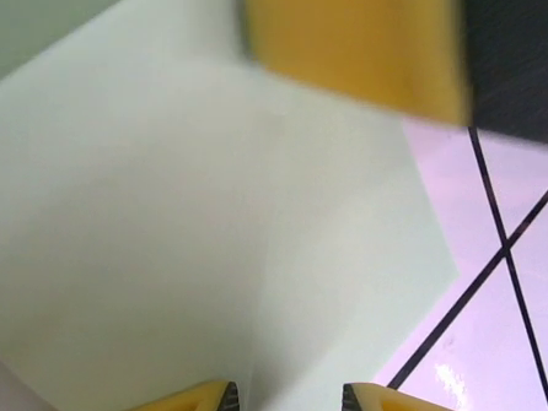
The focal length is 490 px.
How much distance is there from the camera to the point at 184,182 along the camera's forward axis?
8.9 centimetres

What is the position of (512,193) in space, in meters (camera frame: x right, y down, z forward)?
(0.079, -0.004, 0.158)

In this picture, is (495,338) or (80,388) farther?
(495,338)

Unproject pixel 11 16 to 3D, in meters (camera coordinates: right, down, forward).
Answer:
(-0.038, -0.027, 0.072)

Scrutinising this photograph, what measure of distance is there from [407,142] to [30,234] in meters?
0.091

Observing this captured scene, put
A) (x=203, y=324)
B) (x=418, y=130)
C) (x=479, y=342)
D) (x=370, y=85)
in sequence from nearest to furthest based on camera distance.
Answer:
(x=370, y=85) → (x=203, y=324) → (x=418, y=130) → (x=479, y=342)

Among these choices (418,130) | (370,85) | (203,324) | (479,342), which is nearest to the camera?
(370,85)

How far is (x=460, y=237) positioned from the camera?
0.141 m

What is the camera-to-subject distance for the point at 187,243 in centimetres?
8.9

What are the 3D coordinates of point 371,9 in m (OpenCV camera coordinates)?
(0.012, -0.025, 0.062)

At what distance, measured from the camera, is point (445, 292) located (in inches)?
5.40

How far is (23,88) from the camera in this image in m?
0.073

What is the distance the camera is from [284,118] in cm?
10.2

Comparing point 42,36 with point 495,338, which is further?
point 495,338

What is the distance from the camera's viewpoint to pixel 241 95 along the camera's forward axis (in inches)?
3.77

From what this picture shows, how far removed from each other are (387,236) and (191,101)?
2.39 inches

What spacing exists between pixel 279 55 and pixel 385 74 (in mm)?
21

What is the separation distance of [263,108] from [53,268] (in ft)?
0.162

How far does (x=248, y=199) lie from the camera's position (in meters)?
0.097

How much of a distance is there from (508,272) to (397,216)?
6.0cm

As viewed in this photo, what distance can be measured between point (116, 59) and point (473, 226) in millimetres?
111

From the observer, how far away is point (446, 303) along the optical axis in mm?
138
